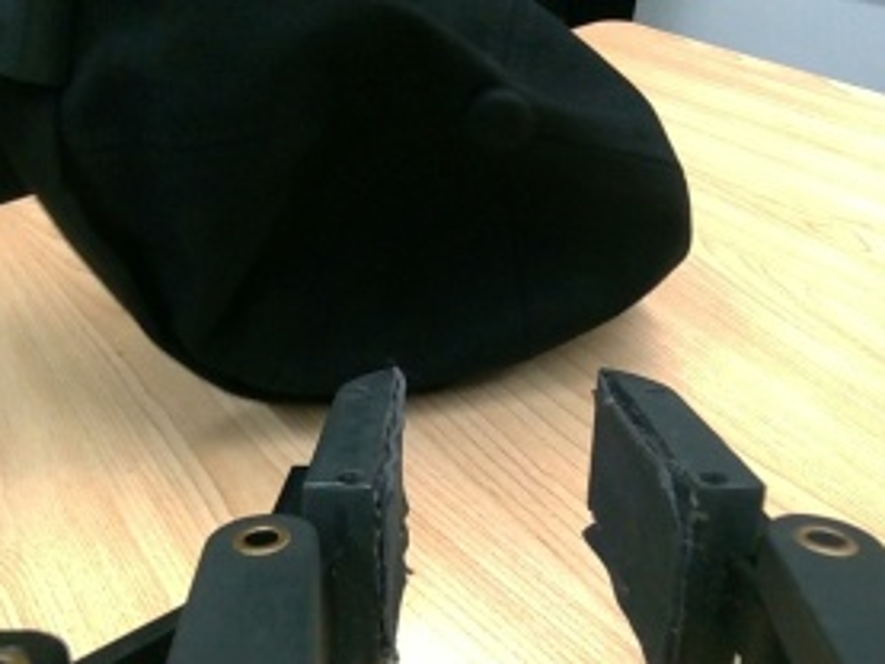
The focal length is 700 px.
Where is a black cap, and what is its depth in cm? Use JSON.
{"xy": [359, 183], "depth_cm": 21.0}
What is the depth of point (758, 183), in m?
0.36
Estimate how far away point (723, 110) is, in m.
0.43
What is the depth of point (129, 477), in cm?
22.9
